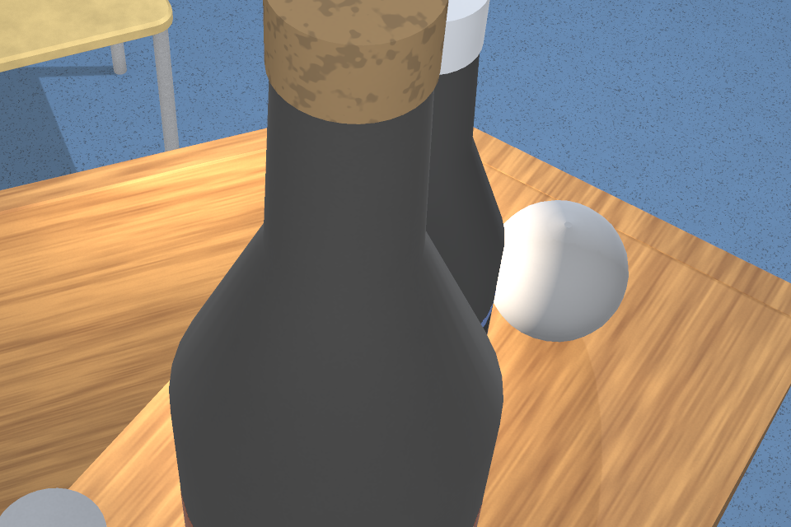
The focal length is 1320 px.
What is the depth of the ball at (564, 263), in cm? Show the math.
Physical span: about 5.5 cm
Edge pixels: (554, 341), (572, 202)
Span in the image = sqrt((572 - 554)^2 + (341 - 202)^2) = 140 px
Depth = focal length * physical span / span in the image = 1320 * 5.5 / 140 = 51.9 cm
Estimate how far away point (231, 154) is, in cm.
59.8
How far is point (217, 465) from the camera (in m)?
0.280
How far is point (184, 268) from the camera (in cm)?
64.3
